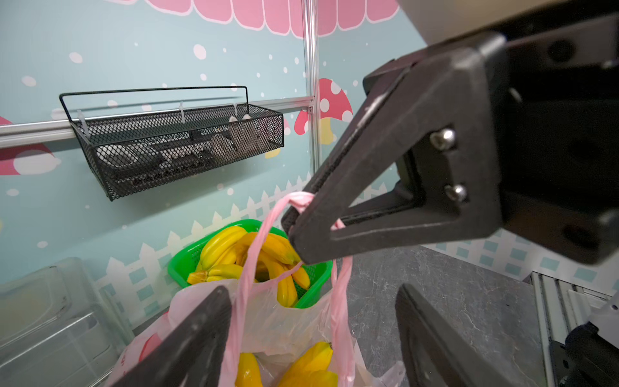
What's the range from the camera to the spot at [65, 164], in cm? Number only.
39.9

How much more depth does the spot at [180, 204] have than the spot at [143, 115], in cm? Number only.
12.9

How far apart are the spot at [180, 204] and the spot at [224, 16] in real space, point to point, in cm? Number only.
48.3

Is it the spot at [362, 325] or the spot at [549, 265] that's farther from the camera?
spot at [549, 265]

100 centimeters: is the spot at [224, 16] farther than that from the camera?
No

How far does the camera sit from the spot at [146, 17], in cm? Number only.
45.7

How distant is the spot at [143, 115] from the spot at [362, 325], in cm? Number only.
61.9

